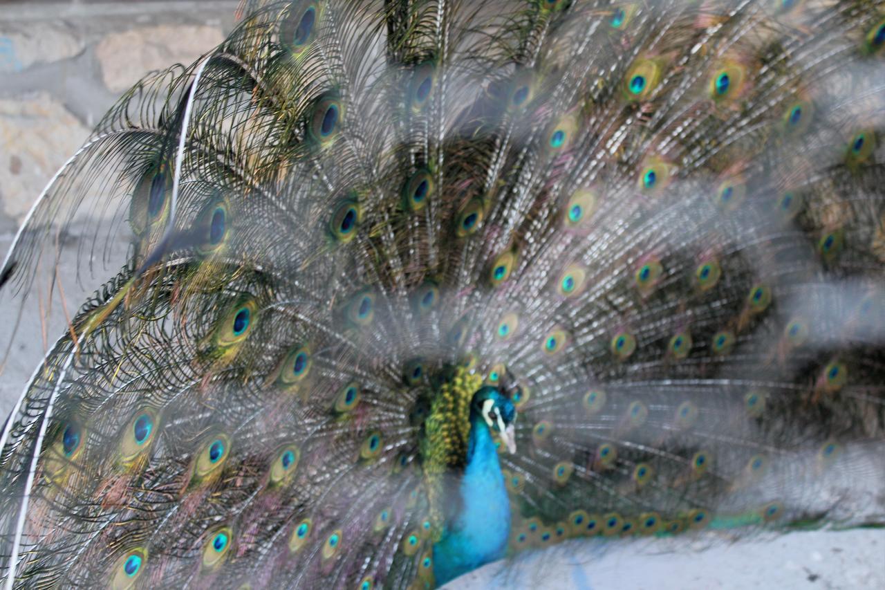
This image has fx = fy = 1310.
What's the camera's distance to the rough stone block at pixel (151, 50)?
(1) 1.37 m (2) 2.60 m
2
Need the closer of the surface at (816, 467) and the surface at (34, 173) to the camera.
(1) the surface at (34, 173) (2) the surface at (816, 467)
2
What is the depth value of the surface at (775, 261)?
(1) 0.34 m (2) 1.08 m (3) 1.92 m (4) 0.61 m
3
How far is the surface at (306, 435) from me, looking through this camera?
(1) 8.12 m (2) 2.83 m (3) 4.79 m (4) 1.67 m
4
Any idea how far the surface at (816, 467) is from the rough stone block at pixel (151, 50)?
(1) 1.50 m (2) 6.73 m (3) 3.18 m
1
